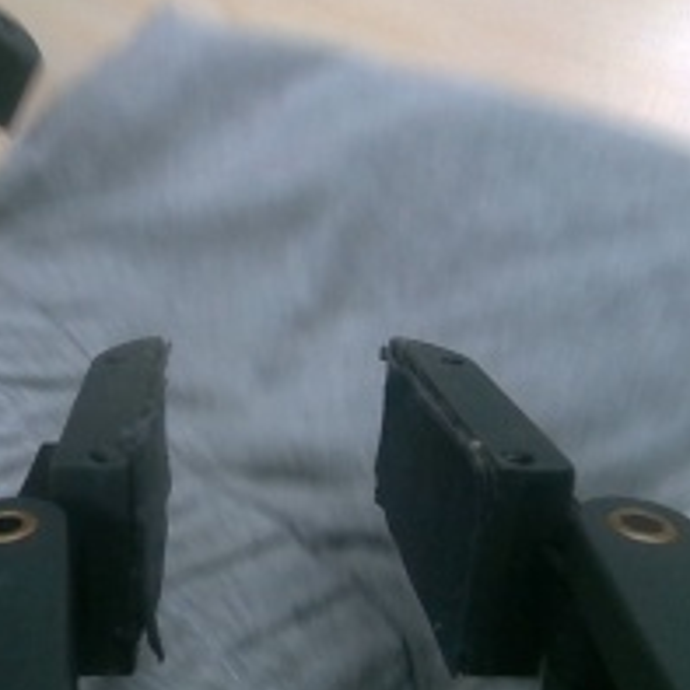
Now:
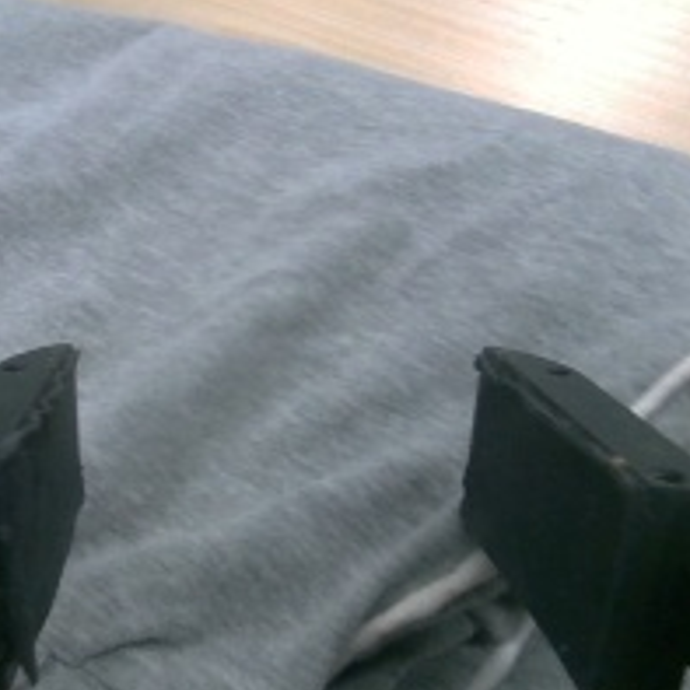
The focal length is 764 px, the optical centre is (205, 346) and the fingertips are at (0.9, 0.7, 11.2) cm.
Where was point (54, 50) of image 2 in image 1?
[233, 87]
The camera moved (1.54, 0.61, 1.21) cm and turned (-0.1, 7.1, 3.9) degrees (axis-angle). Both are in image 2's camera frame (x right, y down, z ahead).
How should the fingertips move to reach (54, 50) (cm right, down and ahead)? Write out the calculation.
Same point in image 1: (233, 87)
Lens distortion: small
Corrected for the turn = (233, 87) rotated by (0.1, -7.1, -3.9) degrees = (120, 86)
Disparity in x = 120 - 54 = 66 px
Pixels from centre = 120 - 205 = -85 px
Depth = (focal length * move right - pixels from centre * move ahead) / disparity = (764 * 1.54 - (-85) * 1.21) / 66 = (1176.56 - (-102.85)) / 66 = 1279.41 / 66 = 19.4 cm
Right of the camera = (x - centre x) * depth / focal length = (54 - 205) * 19.4 / 764 = -3.8 cm
Down from the camera = (y - centre y) * depth / focal length = (50 - 346) * 19.4 / 764 = -7.5 cm
From the fingertips = (right, down, depth) - fingertips = (-3.8, -7.5, 19.4) - (0.9, 0.7, 11.2) = (-4.7, -8.2, 8.2) cm
Between the fingers? no
